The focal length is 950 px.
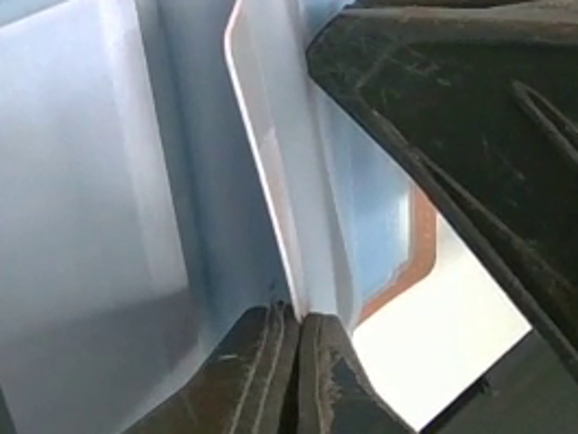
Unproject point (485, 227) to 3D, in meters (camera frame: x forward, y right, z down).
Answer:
(0.157, 0.033, 0.002)

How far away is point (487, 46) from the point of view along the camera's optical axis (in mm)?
147

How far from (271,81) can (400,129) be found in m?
0.02

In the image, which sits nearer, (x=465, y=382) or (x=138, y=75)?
(x=138, y=75)

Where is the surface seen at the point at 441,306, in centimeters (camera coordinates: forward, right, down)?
(24.5, 4.0, 2.3)

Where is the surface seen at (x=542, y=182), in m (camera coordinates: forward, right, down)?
(0.152, 0.041, -0.006)

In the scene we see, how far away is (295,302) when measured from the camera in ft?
0.51

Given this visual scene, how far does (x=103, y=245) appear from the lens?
146 millimetres

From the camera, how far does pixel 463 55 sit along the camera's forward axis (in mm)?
150

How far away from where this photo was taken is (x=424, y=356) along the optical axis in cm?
24.6

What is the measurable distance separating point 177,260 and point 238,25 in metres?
0.04

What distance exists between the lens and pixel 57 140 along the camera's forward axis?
0.13m

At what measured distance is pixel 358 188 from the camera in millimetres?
198

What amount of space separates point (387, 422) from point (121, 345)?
70 mm

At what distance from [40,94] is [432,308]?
0.14 meters

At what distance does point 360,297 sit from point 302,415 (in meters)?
0.11

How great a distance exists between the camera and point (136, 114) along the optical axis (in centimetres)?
14.4

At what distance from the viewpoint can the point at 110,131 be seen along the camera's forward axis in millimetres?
141
